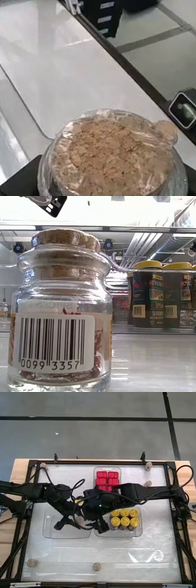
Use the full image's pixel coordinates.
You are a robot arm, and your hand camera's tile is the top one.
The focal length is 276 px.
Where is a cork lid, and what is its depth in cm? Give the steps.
Location: (113, 166)
Edges: (57, 139), (166, 176)
Apparent size = √((166 - 57)² + (176 - 139)²) = 115 px
Physical size ≈ 3.0 cm
Depth = focal length × physical size / apparent size = 276 × 3.0 / 115 = 7.2 cm
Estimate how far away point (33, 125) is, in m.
0.396
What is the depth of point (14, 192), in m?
0.072
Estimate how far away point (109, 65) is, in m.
0.496
